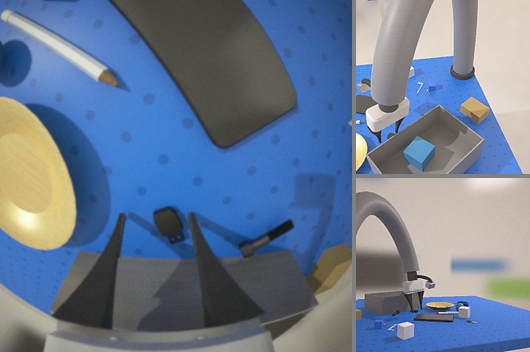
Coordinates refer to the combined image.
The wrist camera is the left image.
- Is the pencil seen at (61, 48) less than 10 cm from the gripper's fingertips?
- No
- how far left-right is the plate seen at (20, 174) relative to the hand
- From here, 12.0 cm to the left.
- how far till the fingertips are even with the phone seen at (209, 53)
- 1.0 cm.
